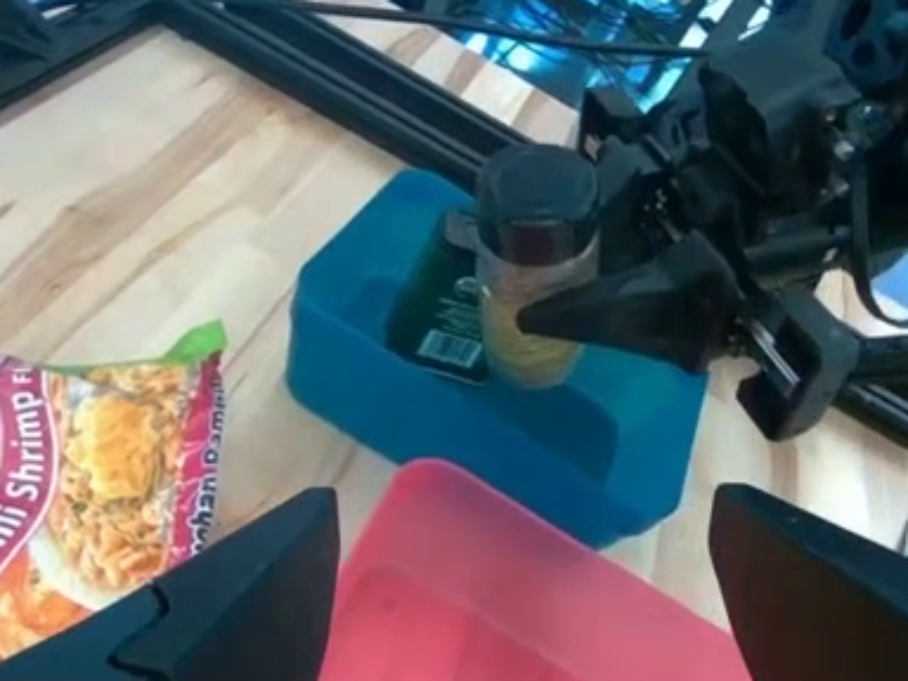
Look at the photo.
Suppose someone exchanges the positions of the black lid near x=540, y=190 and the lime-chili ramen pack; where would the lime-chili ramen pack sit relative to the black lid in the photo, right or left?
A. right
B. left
A.

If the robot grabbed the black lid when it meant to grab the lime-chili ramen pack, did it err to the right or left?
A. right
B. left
A.

